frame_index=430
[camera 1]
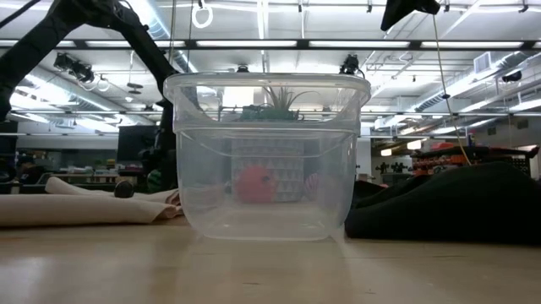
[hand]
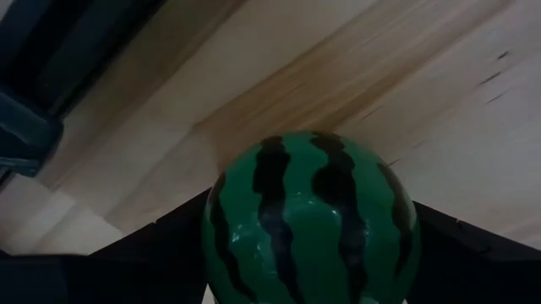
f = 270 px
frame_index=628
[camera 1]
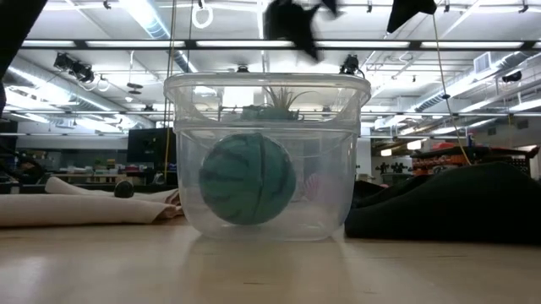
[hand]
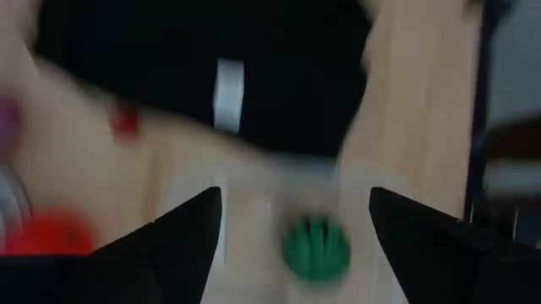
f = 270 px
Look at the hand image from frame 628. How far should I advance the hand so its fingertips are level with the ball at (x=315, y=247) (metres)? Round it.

0.08 m.

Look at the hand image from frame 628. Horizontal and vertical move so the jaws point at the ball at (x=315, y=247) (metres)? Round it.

Right 0.02 m, down 0.09 m.

